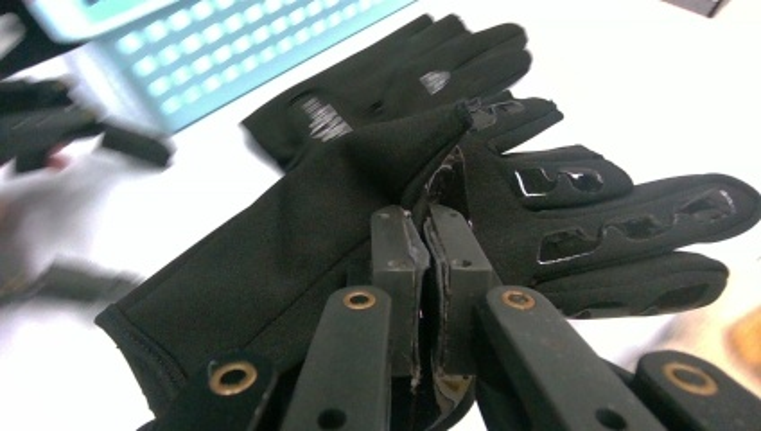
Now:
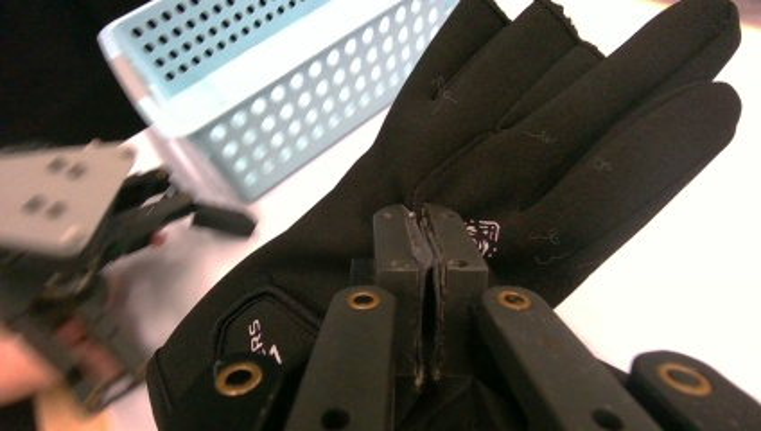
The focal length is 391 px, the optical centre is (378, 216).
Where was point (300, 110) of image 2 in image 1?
[228, 34]
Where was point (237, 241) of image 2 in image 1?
[153, 171]
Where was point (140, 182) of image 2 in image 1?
[31, 90]
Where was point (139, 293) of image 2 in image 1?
[32, 221]
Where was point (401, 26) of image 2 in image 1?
out of view
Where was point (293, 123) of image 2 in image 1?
[221, 47]
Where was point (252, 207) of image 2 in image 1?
[173, 139]
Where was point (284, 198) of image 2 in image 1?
[209, 131]
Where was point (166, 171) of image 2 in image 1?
[65, 84]
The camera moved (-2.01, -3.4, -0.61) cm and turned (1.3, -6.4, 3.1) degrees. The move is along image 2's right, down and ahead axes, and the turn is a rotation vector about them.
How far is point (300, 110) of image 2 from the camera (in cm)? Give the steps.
Same point in image 1: (228, 34)
Lens distortion: small
Without the rotation = (228, 34) rotated by (-1.3, 6.4, -3.1) degrees = (269, 58)
Shift in y = 58 - 110 = -52 px
Pixels from centre = 58 - 216 = -158 px
Depth = (focal length * move down - pixels from centre * move ahead) / shift = (391 * (-3.4) - (-158) * (-0.61)) / (-52) = (-1329.4 - 96.38) / (-52) = -1425.78 / (-52) = 27.4 cm
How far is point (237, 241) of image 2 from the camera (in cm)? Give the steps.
Same point in image 1: (153, 171)
Lens distortion: small
Without the rotation = (153, 171) rotated by (-1.3, 6.4, -3.1) degrees = (206, 193)
Shift in y = 193 - 241 = -48 px
Pixels from centre = 193 - 216 = -23 px
Depth = (focal length * move down - pixels from centre * move ahead) / shift = (391 * (-3.4) - (-23) * (-0.61)) / (-48) = (-1329.4 - 14.03) / (-48) = -1343.43 / (-48) = 28.0 cm
